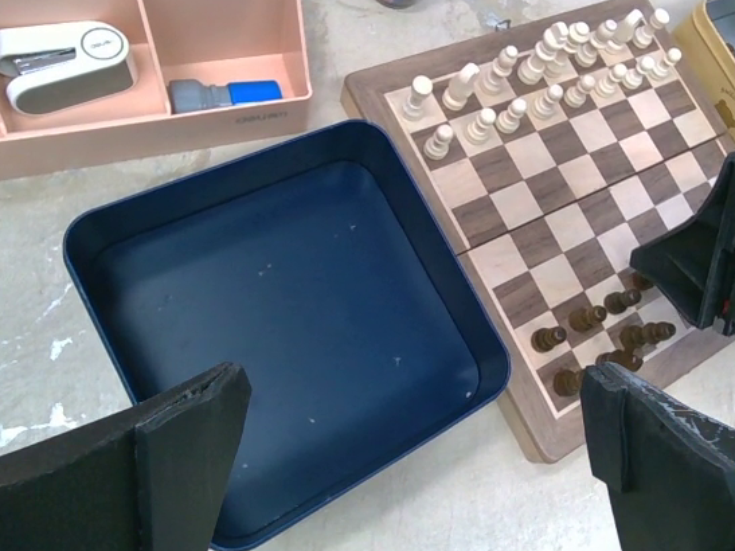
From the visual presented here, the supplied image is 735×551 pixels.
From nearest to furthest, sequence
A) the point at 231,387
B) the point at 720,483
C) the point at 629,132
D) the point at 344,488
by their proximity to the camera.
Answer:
the point at 720,483 → the point at 231,387 → the point at 344,488 → the point at 629,132

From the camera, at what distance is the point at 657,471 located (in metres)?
0.096

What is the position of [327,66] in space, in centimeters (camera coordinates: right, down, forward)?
(-2.7, -14.8, 41.9)

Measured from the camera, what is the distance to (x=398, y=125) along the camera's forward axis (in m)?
0.387

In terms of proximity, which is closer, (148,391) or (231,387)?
(231,387)

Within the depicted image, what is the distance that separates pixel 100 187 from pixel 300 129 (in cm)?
12.5

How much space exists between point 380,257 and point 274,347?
3.49 inches

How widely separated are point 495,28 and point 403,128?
0.146m

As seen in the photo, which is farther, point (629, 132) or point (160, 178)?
point (629, 132)

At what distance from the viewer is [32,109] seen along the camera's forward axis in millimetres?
339

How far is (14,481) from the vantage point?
0.259 ft

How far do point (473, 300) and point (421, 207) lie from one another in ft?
0.212

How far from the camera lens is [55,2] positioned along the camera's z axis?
12.72 inches

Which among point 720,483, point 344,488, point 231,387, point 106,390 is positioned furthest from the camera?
point 106,390

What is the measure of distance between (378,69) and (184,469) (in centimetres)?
33.5

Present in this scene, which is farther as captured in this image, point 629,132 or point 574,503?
point 629,132

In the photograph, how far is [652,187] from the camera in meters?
0.411

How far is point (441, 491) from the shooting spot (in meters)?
0.352

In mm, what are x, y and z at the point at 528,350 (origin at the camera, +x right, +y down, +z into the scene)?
(103, 48, 359)

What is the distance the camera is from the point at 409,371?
0.367 meters

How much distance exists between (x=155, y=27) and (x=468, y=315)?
25.1cm

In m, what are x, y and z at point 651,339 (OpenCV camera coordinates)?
(0.192, 0.043, 0.367)

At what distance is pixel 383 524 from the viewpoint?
1.122ft
